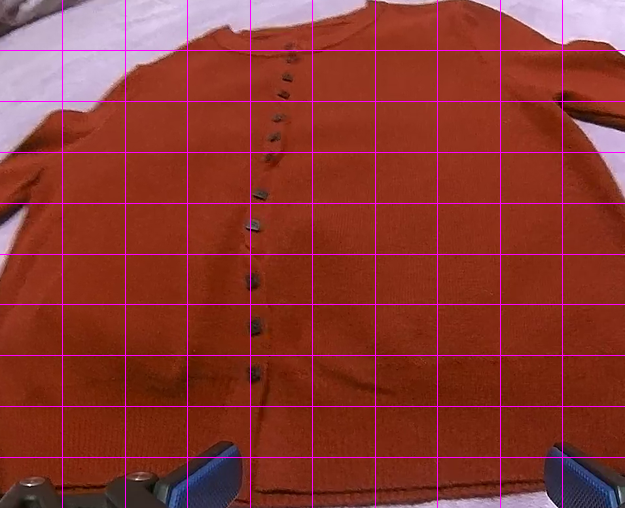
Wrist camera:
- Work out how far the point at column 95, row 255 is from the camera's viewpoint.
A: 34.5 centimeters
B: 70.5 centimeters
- A
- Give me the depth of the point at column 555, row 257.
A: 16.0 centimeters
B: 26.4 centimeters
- B
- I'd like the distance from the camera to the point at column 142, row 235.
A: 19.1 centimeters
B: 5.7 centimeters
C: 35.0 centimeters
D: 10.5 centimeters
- C
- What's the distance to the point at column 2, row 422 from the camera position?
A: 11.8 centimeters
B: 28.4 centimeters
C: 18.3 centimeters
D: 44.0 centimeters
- B
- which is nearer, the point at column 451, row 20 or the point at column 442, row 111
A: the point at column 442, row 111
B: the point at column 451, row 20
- A
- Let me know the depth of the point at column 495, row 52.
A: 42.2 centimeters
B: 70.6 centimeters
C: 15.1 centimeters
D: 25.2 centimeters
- A
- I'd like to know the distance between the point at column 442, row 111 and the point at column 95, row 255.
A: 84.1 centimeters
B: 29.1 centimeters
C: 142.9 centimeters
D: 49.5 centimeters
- B
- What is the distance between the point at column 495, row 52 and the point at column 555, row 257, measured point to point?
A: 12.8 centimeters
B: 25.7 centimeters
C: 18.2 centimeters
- B
